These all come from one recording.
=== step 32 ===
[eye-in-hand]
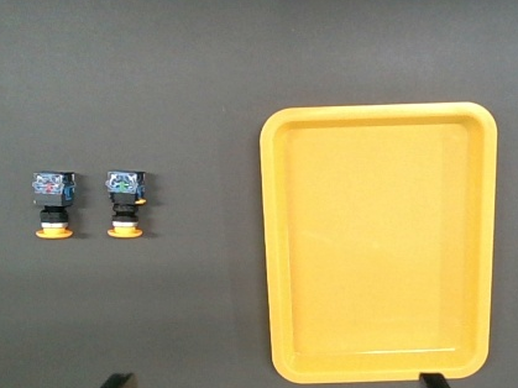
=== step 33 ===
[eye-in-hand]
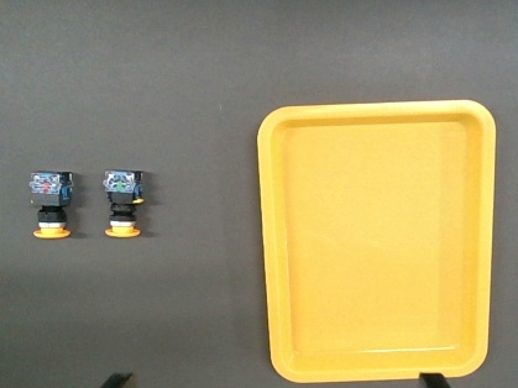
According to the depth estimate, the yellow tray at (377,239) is 0.58 m from the camera.
